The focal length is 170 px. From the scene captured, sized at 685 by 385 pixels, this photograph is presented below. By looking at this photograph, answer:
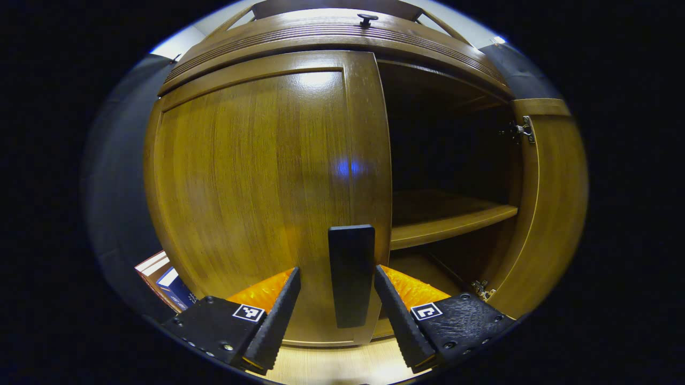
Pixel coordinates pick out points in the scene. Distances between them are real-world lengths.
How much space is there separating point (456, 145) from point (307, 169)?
0.38 m

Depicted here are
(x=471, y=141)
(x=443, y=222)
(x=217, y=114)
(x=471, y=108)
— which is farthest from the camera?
(x=471, y=141)

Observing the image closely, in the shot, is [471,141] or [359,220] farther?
[471,141]

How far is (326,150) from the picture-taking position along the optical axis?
12.4cm

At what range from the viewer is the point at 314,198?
130 millimetres

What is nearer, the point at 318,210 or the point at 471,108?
the point at 318,210

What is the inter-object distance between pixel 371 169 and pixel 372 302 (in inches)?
6.16

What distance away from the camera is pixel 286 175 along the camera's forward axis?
124 mm

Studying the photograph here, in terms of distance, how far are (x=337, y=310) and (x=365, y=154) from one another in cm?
16.2

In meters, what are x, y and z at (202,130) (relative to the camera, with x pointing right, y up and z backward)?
(-0.123, 0.064, -0.103)

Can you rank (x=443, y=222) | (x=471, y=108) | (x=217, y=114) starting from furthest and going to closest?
(x=471, y=108)
(x=443, y=222)
(x=217, y=114)

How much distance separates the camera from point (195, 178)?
4.40 inches

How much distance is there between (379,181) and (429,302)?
10.7 cm

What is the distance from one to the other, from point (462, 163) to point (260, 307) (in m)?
0.44

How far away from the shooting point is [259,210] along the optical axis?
0.13 meters

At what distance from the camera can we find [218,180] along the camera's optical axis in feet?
0.38

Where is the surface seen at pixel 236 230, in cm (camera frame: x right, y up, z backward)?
(-9.2, -3.5, -12.7)

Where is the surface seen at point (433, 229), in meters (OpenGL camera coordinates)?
(0.099, -0.042, -0.162)

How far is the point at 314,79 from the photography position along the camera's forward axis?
10.9cm

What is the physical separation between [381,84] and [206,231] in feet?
0.72

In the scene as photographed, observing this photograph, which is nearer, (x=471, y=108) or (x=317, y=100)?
(x=317, y=100)

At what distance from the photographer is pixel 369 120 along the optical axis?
0.401 ft

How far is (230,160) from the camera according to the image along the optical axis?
0.377 ft
